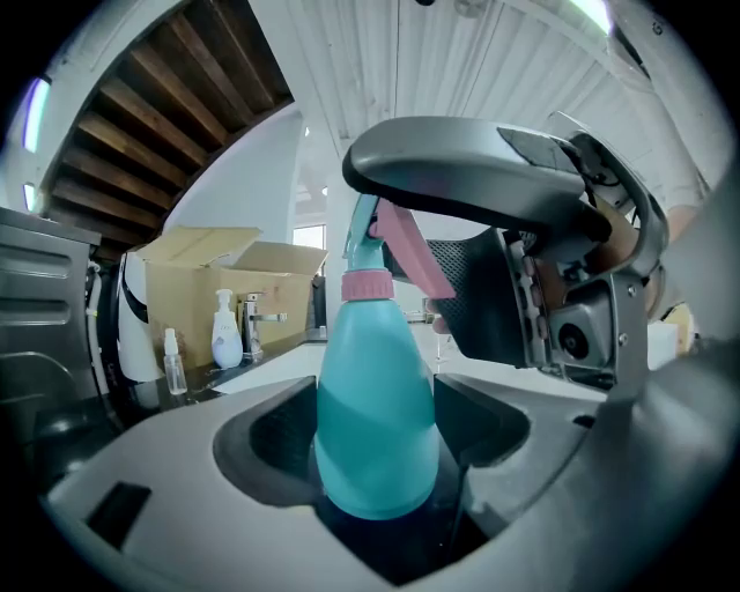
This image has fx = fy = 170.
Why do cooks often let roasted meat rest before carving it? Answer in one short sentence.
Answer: Resting helps the meat keep its juices when it is cut.
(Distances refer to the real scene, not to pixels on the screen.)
For the log: distance between point [487, 398] and point [223, 193]? A rough figure will do. Tell me briefly.
Answer: Best guess: 74 inches.
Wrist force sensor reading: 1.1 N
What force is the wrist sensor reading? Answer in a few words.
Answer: 1.1 N
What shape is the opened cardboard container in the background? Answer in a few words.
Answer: Boxy, with flaps on top
The spray bottle at pixel [378, 347] is it farther from camera than point [338, 268]? Return a boolean.
Answer: False
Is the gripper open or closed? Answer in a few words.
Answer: It is open.
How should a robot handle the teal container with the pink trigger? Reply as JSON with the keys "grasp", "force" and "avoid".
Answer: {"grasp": "around the body, keeping it upright", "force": "gentle but firm", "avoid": "pressing the trigger"}
